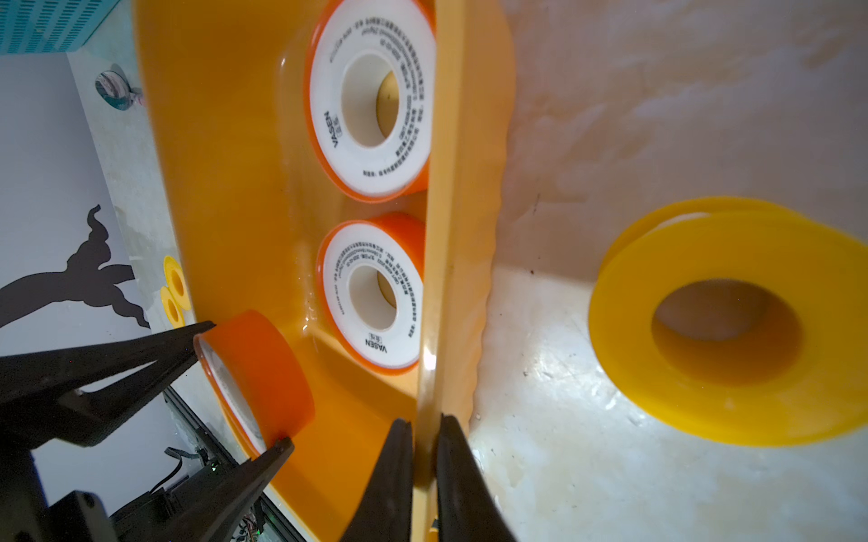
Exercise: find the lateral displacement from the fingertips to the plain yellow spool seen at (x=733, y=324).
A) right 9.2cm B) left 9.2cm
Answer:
A) right 9.2cm
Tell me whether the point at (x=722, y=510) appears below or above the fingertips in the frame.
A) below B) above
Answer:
A) below
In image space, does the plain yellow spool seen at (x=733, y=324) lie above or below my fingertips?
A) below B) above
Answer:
B) above
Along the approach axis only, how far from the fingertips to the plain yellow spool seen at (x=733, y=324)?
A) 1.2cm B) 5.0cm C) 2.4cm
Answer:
A) 1.2cm
